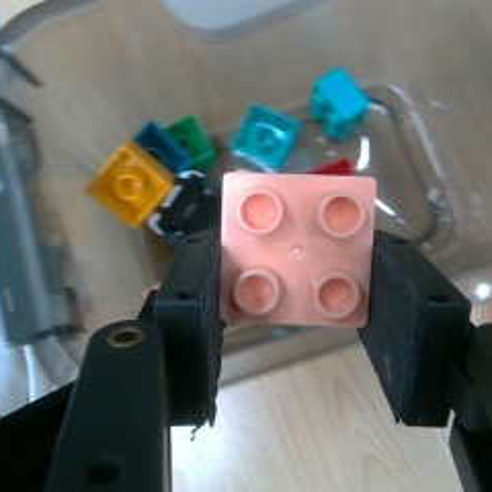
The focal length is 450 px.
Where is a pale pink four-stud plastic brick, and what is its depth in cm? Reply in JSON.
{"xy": [298, 220], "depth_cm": 10.0}
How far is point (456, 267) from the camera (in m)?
0.28
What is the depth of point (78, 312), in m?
0.18
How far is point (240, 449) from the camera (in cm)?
26.5
